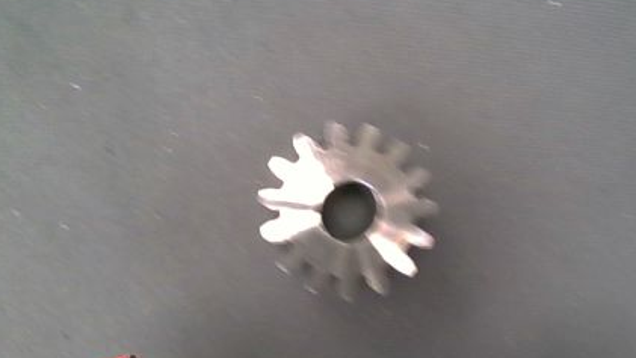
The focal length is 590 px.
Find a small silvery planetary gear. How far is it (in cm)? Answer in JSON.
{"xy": [349, 204], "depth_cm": 14.7}
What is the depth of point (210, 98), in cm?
15.1
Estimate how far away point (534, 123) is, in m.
0.17
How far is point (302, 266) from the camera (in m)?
0.16
